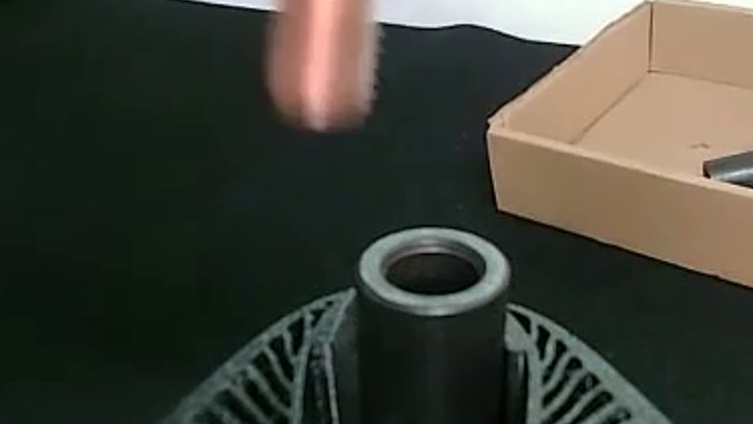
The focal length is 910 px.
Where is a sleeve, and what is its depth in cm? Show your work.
Location: (430, 410)
Edge pixels: (356, 375), (505, 381)
Apparent size = √((505 - 356)² + (381 - 375)²) = 149 px
Physical size ≈ 2.0 cm
Depth = focal length × physical size / apparent size = 910 × 2.0 / 149 = 12.2 cm
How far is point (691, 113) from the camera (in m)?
0.434
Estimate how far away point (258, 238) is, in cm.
38.3
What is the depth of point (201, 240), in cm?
38.8
